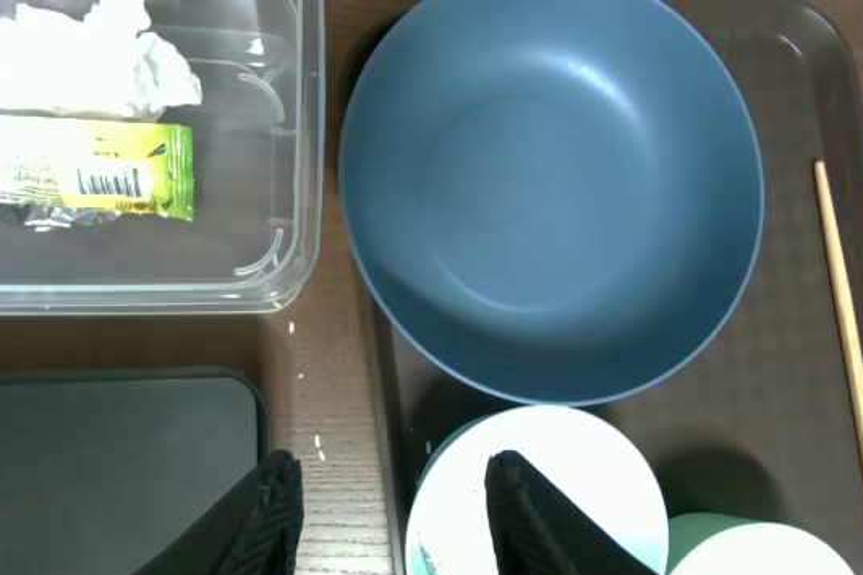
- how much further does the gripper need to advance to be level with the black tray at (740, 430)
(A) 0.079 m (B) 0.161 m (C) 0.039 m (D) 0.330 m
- (B)
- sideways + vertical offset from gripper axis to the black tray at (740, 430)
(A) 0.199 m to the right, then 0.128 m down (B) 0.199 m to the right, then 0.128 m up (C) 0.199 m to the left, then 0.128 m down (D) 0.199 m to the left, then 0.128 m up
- (A)
